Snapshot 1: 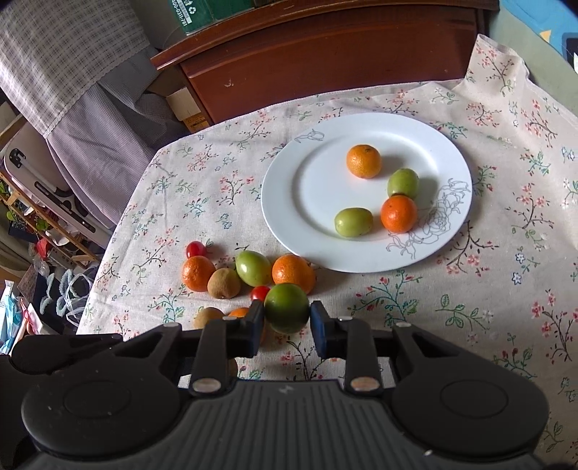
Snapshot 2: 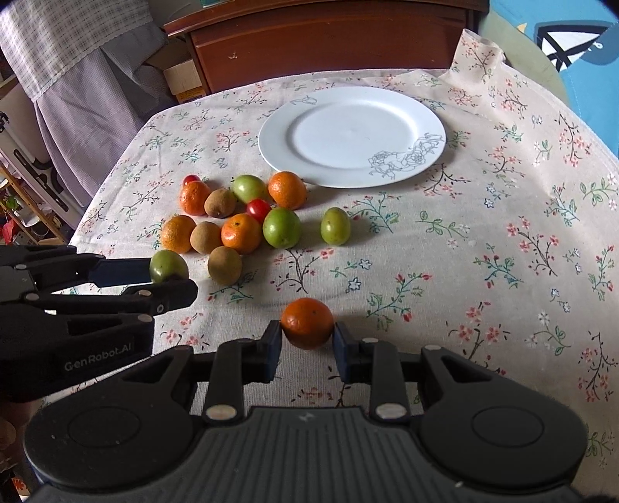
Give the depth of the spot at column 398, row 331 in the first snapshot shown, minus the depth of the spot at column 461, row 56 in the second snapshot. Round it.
-0.21 metres
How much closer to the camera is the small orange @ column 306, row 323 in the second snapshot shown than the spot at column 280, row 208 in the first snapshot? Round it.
0.11 metres
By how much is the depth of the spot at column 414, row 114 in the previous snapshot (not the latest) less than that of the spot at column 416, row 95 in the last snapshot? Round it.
0.05 metres
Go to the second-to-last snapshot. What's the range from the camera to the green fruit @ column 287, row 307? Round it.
0.13 metres
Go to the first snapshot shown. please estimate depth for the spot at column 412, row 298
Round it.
0.18 metres
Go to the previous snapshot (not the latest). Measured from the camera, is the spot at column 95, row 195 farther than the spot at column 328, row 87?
Yes
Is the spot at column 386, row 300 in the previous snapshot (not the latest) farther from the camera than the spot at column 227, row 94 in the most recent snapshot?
No
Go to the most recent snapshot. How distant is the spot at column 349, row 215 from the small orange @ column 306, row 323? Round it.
0.12 metres
